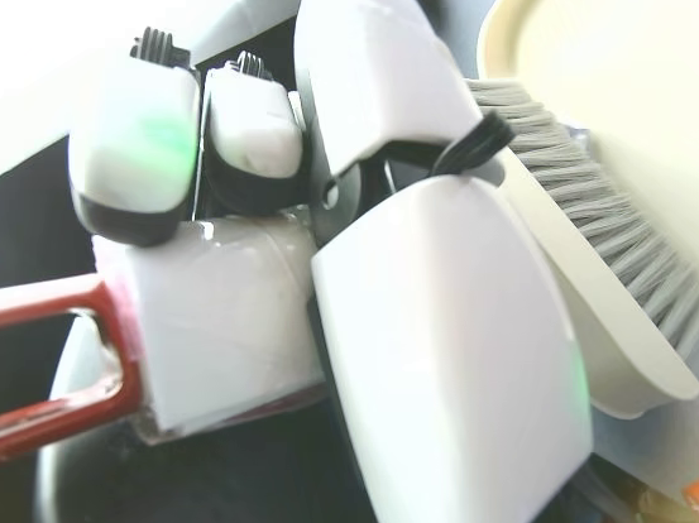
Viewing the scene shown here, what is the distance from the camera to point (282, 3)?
39.7 cm

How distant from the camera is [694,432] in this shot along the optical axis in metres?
0.258

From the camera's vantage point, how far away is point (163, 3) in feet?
1.122

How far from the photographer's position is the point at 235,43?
39.1 cm

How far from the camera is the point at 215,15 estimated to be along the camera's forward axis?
0.372 m

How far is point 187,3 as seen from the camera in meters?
0.353
